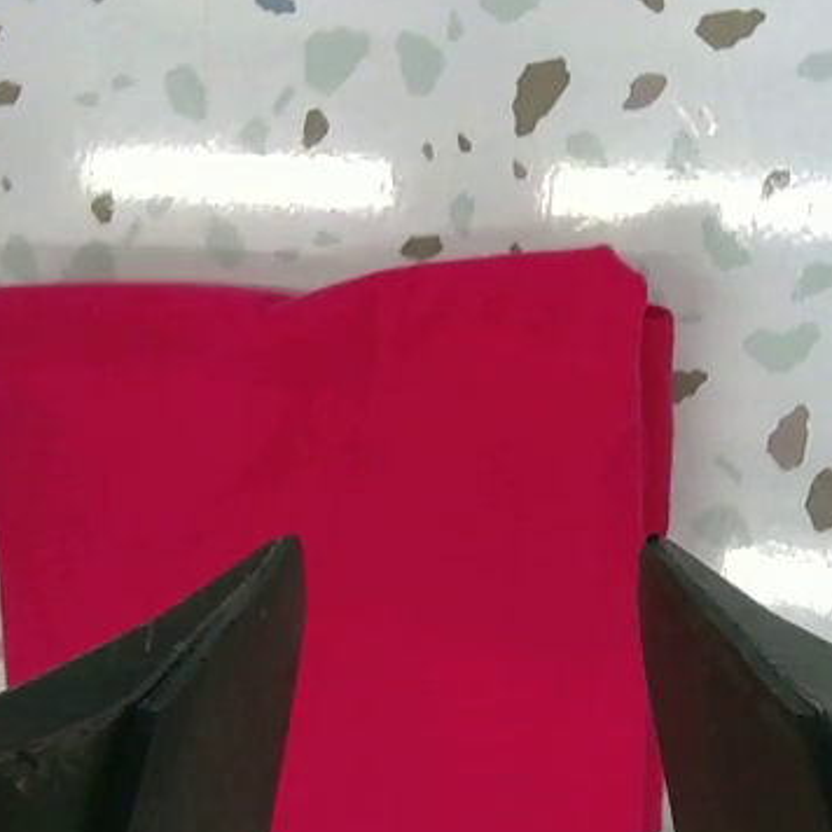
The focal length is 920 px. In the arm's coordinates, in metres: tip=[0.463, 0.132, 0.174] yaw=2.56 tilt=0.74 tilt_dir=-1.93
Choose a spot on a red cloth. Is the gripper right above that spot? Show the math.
Red cloth: pixel (454, 424)
Going straight down, the gripper lands at: (560, 444)
Gap right in the picture ≈ -0.033 m
Gap up in the picture ≈ 0.005 m
Picture right, in the arm's axes = (cos(yaw), sin(yaw)) = (cos(2.56), sin(2.56)) = (-0.836, 0.549)
Picture up, in the arm's axes = (-sin(yaw), cos(yaw)) = (-0.549, -0.836)
Move = gap right · picture right + gap up · picture up = -0.033 · (-0.836, 0.549) + 0.005 · (-0.549, -0.836) = (0.025, -0.022) m
Target = tip + move = (0.463, 0.132) + (0.025, -0.022) = (0.488, 0.110) m
Distance to move = √(0.025² + (-0.022)²) = 0.033 m
Lined up (within 0.02 m)? 0.033 ≥ 0.02, so no
